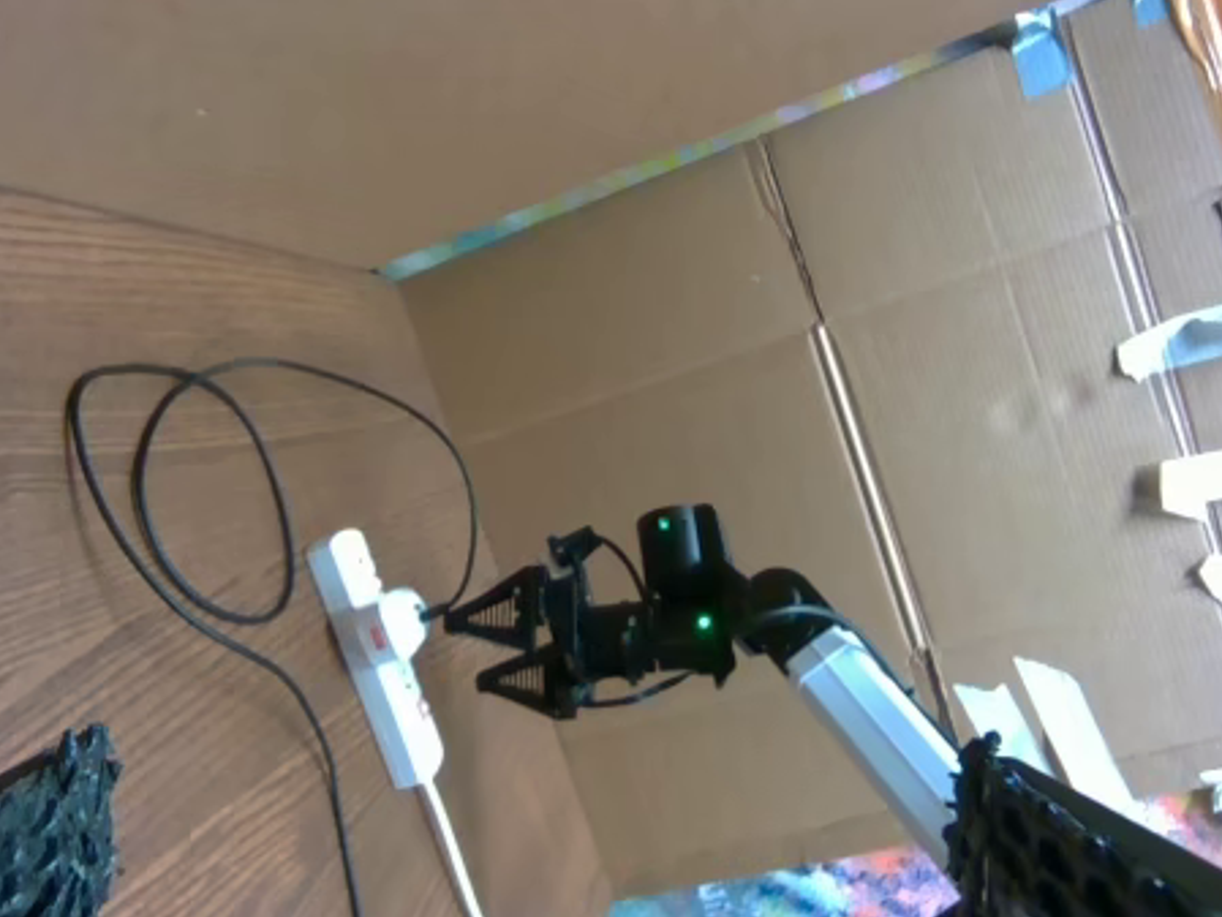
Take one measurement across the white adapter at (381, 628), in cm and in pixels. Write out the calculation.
True size: about 20.6 cm
Endpoints: (343, 531), (437, 769)
Apparent size = sqrt((437 - 343)^2 + (769 - 531)^2) = 256 px
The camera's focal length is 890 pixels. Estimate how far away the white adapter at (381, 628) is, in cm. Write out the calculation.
Depth = focal length * true size / apparent size = 890 * 20.6 / 256 = 71.6 cm
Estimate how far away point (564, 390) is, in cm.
104.2
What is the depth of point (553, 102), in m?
0.678
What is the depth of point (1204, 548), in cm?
91.0
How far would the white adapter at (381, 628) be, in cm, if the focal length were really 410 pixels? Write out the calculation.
Depth = focal length * true size / apparent size = 410 * 20.6 / 256 = 33.0 cm
